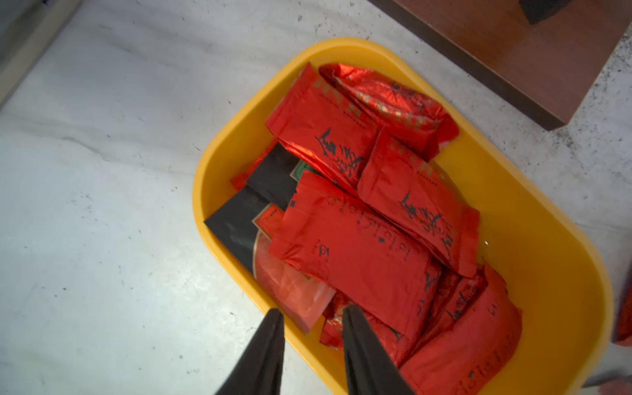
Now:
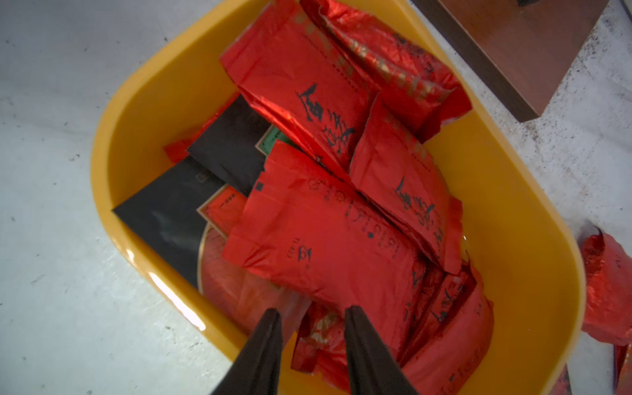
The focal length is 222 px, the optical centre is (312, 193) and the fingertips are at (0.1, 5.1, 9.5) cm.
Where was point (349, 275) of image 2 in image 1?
[361, 270]
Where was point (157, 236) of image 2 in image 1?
[229, 239]
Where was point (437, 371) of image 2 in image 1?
[452, 364]
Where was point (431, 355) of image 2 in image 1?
[443, 348]
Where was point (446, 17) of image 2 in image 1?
[453, 48]
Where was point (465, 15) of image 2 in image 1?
[472, 44]
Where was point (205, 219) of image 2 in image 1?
[257, 227]
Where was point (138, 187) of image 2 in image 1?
[216, 206]
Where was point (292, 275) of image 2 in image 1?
[315, 265]
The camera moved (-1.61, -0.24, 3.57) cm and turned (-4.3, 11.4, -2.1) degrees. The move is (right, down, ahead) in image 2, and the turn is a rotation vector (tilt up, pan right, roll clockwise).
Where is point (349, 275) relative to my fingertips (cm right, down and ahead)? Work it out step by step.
In image 1: (361, 270)
Lens distortion: small
Corrected for the turn = (361, 270) rotated by (4.3, -11.4, 2.1) degrees = (313, 251)
Shift in x = 313 - 349 = -36 px
Pixels from centre = 313 - 312 = 1 px
Depth = (focal length * move right - pixels from centre * move ahead) / shift = (222 * (-1.61) - 1 * 3.57) / (-36) = (-357.42 - 3.57) / (-36) = -360.99 / (-36) = 10.0 cm
Right of the camera: about 1.7 cm
Down from the camera: about 3.5 cm
Offset = (right, down, depth) - fingertips = (1.7, 3.5, 10.0) - (0.1, 5.1, 9.5) = (1.6, -1.6, 0.5) cm
If I closed now, would that point be between the fingertips? maybe
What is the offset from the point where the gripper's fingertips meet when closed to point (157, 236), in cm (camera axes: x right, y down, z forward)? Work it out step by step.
In image 1: (229, 239)
Lens distortion: small
Corrected for the turn = (229, 239) rotated by (4.3, -11.4, 2.1) degrees = (174, 221)
Shift in x = 174 - 157 = 17 px
Pixels from centre = 174 - 312 = -138 px
Depth = (focal length * move right - pixels from centre * move ahead) / shift = (222 * (-1.61) - (-138) * 3.57) / 17 = (-357.42 - (-492.66)) / 17 = 135.24 / 17 = 8.0 cm
Right of the camera = (x - centre x) * depth / focal length = (157 - 312) * 8.0 / 222 = -5.6 cm
Down from the camera = (y - centre y) * depth / focal length = (236 - 193) * 8.0 / 222 = 1.5 cm
Offset = (right, down, depth) - fingertips = (-5.6, 1.5, 8.0) - (0.1, 5.1, 9.5) = (-5.7, -3.6, -1.5) cm
If I closed now, would that point be between the fingertips? no
